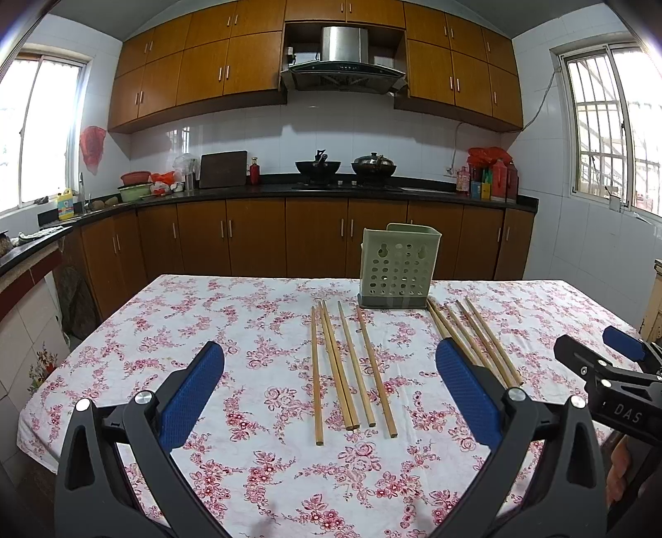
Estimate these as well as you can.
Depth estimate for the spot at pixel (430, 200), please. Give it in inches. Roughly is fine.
59 in.
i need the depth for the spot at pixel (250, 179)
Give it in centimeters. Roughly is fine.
189 cm.
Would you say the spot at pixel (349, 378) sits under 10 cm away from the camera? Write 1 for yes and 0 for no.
0
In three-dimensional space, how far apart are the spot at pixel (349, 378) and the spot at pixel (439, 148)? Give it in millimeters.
2187 mm.
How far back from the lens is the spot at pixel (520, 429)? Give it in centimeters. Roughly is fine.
5 cm.
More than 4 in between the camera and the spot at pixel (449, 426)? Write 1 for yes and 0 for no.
1
